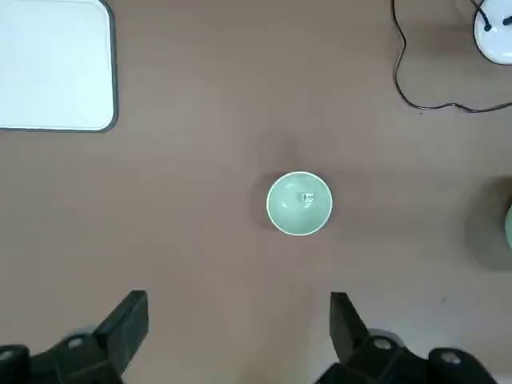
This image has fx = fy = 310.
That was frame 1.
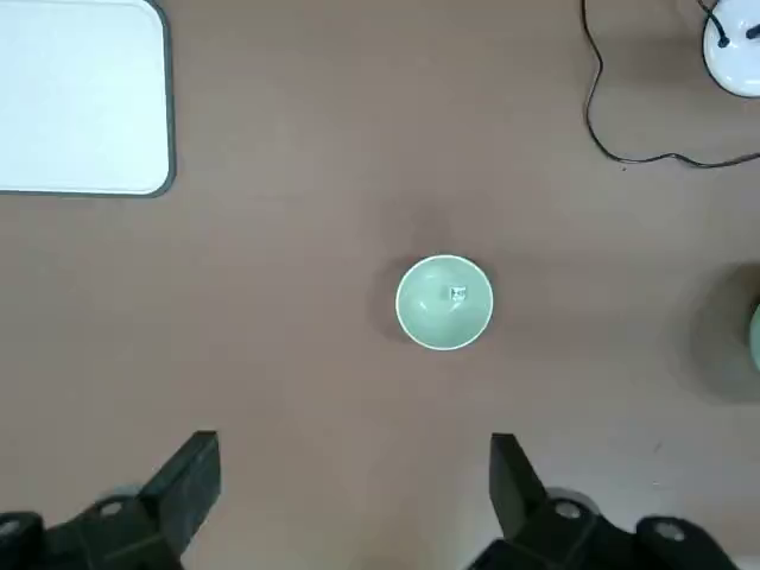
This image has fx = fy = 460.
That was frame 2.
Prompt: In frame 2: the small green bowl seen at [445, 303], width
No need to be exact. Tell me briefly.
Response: Close to 12 cm.

